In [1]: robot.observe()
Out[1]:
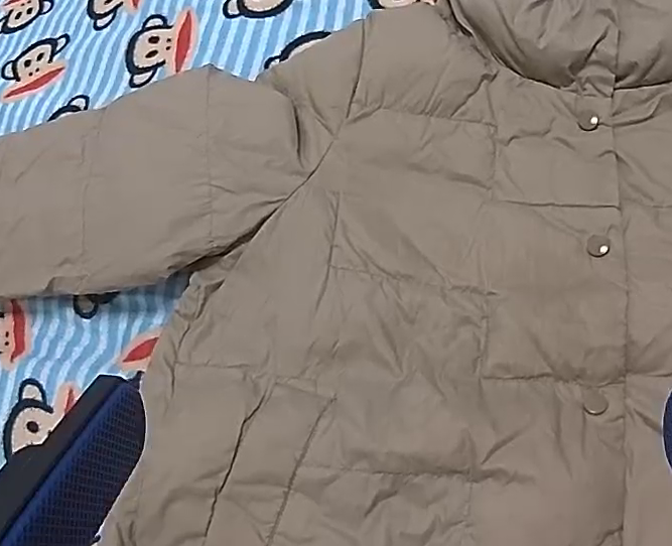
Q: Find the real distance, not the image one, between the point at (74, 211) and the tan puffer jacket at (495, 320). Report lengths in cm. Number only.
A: 30.5
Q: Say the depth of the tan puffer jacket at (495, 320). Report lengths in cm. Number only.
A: 36.1
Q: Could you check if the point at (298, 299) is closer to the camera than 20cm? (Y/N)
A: N.
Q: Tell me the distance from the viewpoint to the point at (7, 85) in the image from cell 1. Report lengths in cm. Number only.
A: 52.8
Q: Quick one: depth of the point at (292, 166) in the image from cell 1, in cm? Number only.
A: 41.6
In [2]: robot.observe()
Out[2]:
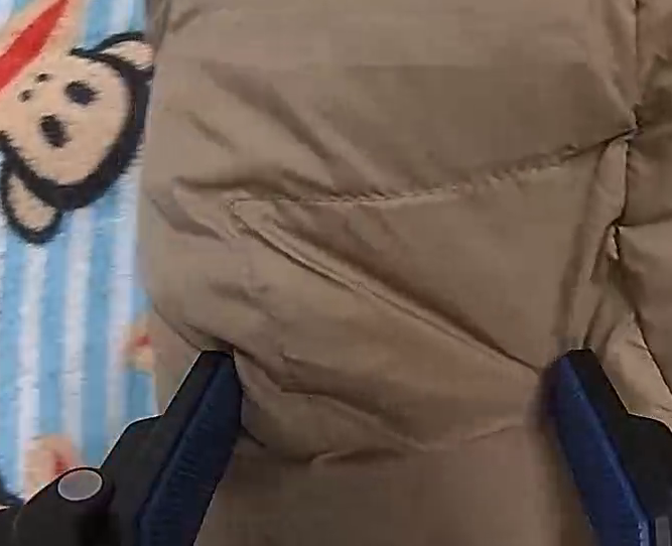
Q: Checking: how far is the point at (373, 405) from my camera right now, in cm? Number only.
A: 11.9
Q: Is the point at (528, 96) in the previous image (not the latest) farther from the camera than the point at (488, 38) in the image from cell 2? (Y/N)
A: Y.
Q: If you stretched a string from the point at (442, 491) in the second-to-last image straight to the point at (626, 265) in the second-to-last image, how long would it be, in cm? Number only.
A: 18.2
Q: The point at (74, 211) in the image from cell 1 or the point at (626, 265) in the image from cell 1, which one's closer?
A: point at (626, 265) in the image from cell 1
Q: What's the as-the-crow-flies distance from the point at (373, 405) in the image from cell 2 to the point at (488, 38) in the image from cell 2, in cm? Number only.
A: 7.3
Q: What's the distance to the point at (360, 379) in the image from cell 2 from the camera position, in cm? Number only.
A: 11.7
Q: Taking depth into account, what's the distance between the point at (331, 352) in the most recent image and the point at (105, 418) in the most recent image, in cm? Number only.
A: 9.8
